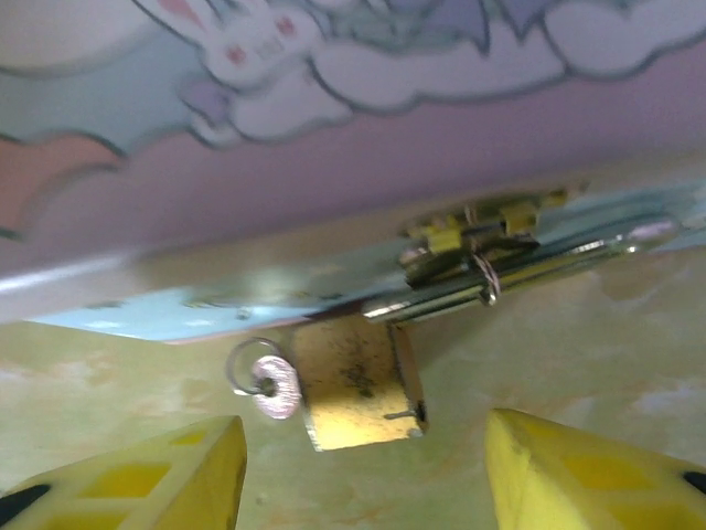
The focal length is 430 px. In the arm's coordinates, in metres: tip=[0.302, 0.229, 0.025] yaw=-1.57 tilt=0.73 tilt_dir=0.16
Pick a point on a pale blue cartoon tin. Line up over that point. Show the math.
Pale blue cartoon tin: pixel (331, 165)
Spot straight below the gripper: (364, 434)
Gap right in the picture ≈ 0.005 m, ignoring height (the point only appears left of the landing spot because of the viewpoint)
Gap up in the picture ≈ 0.032 m
Picture right, in the arm's axes = (cos(yaw), sin(yaw)) = (cos(-1.57), sin(-1.57)) = (0.001, -1.000)
Picture up, in the arm's axes = (-sin(yaw), cos(yaw)) = (1.000, 0.001)
Move = gap right × picture right + gap up × picture up = 0.005 × (0.001, -1.000) + 0.032 × (1.000, 0.001) = (0.032, -0.005) m
Goal = tip + move = (0.302, 0.229) + (0.032, -0.005) = (0.334, 0.224) m
Length of the move = √(0.032² + (-0.005)²) = 0.032 m
Lined up already (within 0.02 m)? 0.032 ≥ 0.02, so no
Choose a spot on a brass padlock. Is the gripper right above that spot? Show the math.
Brass padlock: pixel (359, 381)
Spot straight below the gripper: (364, 434)
Gap right in the picture ≈ -0.001 m
Gap up in the picture ≈ 0.011 m
Picture right, in the arm's axes = (cos(yaw), sin(yaw)) = (cos(-1.57), sin(-1.57)) = (0.001, -1.000)
Picture up, in the arm's axes = (-sin(yaw), cos(yaw)) = (1.000, 0.001)
Move = gap right × picture right + gap up × picture up = -0.001 × (0.001, -1.000) + 0.011 × (1.000, 0.001) = (0.011, 0.001) m
Goal = tip + move = (0.302, 0.229) + (0.011, 0.001) = (0.313, 0.230) m
Length of the move = √(0.011² + 0.001²) = 0.011 m
Lined up (within 0.02 m)? 0.011 < 0.02, so yes
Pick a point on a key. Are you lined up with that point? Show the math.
Key: pixel (276, 387)
Spot straight below the gripper: (364, 434)
Gap right in the picture ≈ -0.025 m
Gap up in the picture ≈ 0.011 m
Picture right, in the arm's axes = (cos(yaw), sin(yaw)) = (cos(-1.57), sin(-1.57)) = (0.001, -1.000)
Picture up, in the arm's axes = (-sin(yaw), cos(yaw)) = (1.000, 0.001)
Move = gap right × picture right + gap up × picture up = -0.025 × (0.001, -1.000) + 0.011 × (1.000, 0.001) = (0.011, 0.025) m
Goal = tip + move = (0.302, 0.229) + (0.011, 0.025) = (0.313, 0.254) m
Length of the move = √(0.011² + 0.025²) = 0.027 m
Lined up (within 0.02 m)? 0.027 ≥ 0.02, so no
